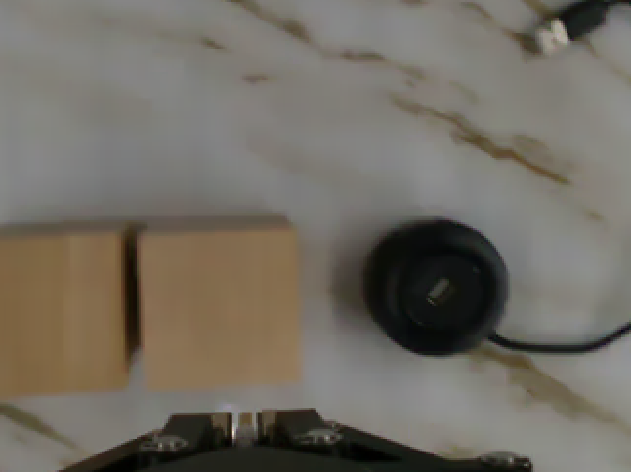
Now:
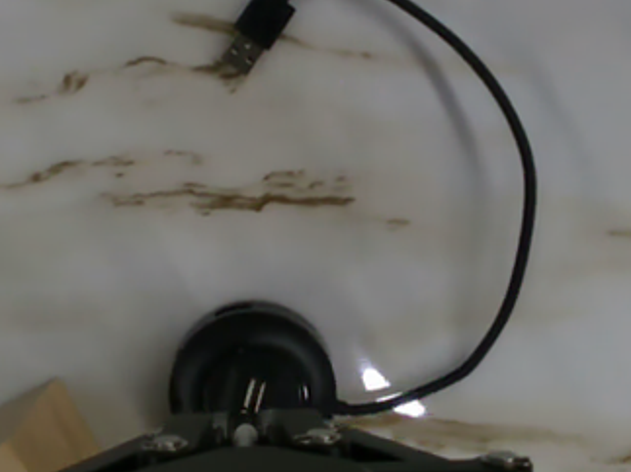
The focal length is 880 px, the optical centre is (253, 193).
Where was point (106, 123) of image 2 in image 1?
[420, 40]
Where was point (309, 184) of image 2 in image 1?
[544, 156]
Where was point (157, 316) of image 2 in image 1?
[383, 203]
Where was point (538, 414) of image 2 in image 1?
[623, 404]
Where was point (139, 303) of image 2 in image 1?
[375, 187]
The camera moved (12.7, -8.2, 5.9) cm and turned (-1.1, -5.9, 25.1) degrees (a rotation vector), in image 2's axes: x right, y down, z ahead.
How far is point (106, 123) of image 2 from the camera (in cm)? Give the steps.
Match in image 1: (420, 40)
Lens distortion: small
Without the rotation = (420, 40) rotated by (1.1, 5.9, -25.1) degrees = (427, -58)
Shift in x = 427 - 106 = 321 px
Pixels from centre = 427 - 253 = 174 px
Depth = (focal length * move right - pixels from centre * move ahead) / shift = (880 * 12.7 - 174 * 5.9) / 321 = (11176 - 1026.6) / 321 = 10149.4 / 321 = 31.6 cm
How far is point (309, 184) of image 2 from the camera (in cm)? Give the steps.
Match in image 1: (544, 156)
Lens distortion: small
Without the rotation = (544, 156) rotated by (1.1, 5.9, -25.1) degrees = (597, -7)
Shift in x = 597 - 309 = 288 px
Pixels from centre = 597 - 253 = 344 px
Depth = (focal length * move right - pixels from centre * move ahead) / shift = (880 * 12.7 - 344 * 5.9) / 288 = (11176 - 2029.6) / 288 = 9146.4 / 288 = 31.8 cm
